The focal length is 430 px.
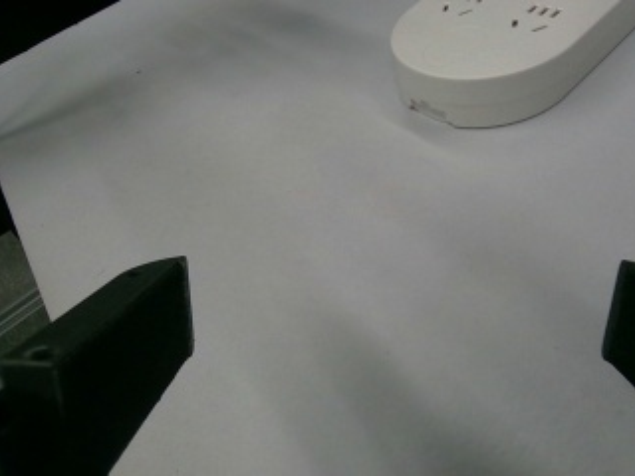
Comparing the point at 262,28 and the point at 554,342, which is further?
the point at 262,28

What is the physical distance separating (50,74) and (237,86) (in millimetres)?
249

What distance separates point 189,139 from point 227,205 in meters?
0.078

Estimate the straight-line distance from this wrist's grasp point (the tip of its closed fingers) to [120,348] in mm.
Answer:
64

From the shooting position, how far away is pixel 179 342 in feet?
0.302

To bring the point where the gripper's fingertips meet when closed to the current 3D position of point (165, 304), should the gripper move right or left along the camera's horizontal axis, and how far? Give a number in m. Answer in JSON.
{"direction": "left", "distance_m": 0.047}

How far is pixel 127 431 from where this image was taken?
7.6 cm

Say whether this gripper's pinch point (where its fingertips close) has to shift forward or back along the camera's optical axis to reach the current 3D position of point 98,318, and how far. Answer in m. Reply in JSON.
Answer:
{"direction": "back", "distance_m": 0.039}

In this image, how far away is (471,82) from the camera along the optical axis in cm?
19.2

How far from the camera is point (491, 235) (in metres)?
0.175

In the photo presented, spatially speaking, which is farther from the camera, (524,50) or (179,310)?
(524,50)

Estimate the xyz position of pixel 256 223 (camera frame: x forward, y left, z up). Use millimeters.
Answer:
(225, 30, 8)

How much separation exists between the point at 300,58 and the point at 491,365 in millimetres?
249

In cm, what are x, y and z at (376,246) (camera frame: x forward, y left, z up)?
(19.1, -2.6, -0.4)

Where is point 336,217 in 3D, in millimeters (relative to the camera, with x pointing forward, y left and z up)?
(210, -10, 10)

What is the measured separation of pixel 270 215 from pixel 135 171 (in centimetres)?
11.8

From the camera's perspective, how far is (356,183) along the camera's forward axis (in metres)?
0.218

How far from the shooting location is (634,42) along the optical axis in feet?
0.701

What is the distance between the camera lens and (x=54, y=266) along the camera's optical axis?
25.7 cm

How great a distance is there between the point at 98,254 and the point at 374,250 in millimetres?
159

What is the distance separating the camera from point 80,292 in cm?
23.6

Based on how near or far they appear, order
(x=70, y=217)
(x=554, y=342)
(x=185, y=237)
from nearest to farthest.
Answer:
1. (x=554, y=342)
2. (x=185, y=237)
3. (x=70, y=217)

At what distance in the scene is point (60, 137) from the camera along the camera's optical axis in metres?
0.353

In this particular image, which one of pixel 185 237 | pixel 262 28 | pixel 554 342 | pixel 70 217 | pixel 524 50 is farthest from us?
pixel 262 28

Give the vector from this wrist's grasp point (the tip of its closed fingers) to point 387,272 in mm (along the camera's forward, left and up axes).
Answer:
(70, -12, -8)

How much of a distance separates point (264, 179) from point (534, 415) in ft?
0.568

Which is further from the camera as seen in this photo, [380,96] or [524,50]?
[380,96]
